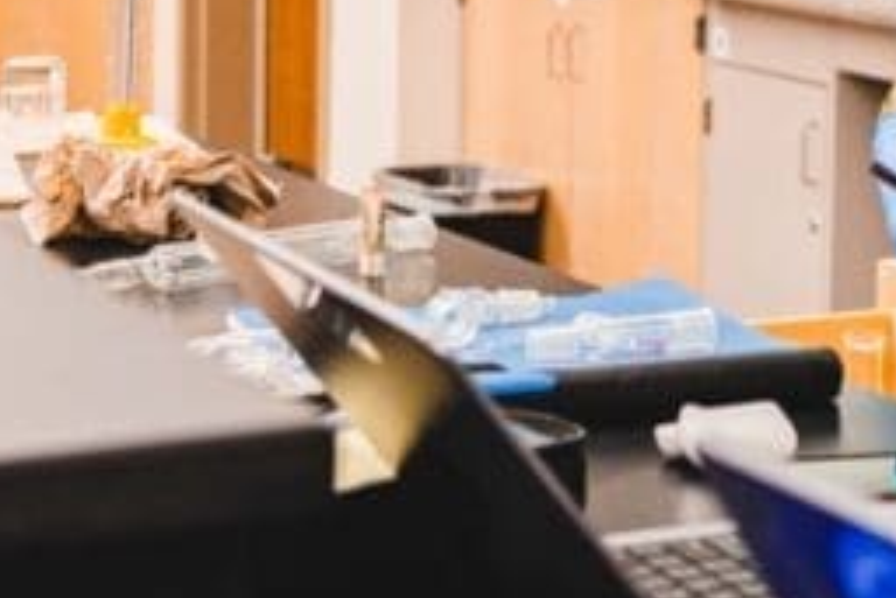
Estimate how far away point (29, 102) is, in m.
2.771
